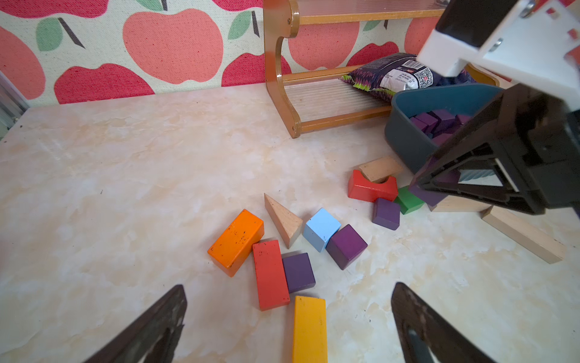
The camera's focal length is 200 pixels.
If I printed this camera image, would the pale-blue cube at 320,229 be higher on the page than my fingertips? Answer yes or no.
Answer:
Yes
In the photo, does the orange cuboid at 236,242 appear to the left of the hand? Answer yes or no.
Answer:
Yes
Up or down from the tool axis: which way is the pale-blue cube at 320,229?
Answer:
Down
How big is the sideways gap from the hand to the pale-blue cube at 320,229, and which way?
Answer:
3.9 centimetres right
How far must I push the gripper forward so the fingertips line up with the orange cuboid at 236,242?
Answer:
Approximately 9.9 centimetres
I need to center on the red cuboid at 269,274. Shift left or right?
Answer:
Left
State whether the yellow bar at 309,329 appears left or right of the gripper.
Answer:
Right
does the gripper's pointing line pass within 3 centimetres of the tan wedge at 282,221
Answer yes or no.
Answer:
No
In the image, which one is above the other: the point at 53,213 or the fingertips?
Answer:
The point at 53,213
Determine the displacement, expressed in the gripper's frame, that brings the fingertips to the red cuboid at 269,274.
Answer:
1.7 centimetres left, 8.9 centimetres down, 8.1 centimetres forward
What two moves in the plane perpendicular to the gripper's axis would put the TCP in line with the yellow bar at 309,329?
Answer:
2.0 centimetres right, 10.7 centimetres down
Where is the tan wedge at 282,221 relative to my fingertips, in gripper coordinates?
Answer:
0.5 centimetres left, 5.8 centimetres down, 12.3 centimetres forward
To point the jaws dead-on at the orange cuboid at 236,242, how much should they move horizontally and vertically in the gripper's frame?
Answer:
5.2 centimetres left, 6.5 centimetres down
